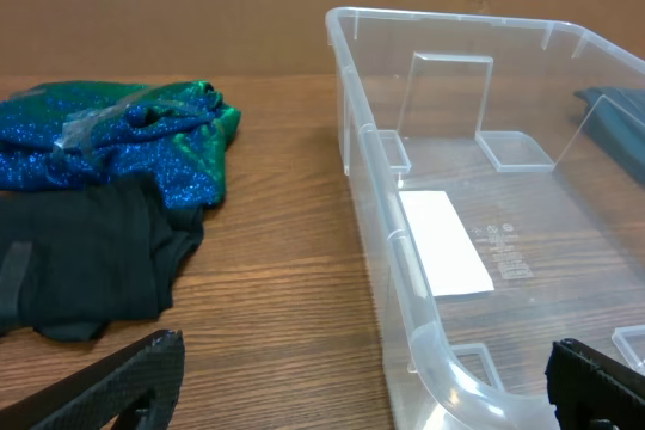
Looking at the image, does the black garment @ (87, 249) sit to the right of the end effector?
No.
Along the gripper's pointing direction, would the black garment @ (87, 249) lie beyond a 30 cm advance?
No.
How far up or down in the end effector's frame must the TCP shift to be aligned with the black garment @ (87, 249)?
6.0 cm down.
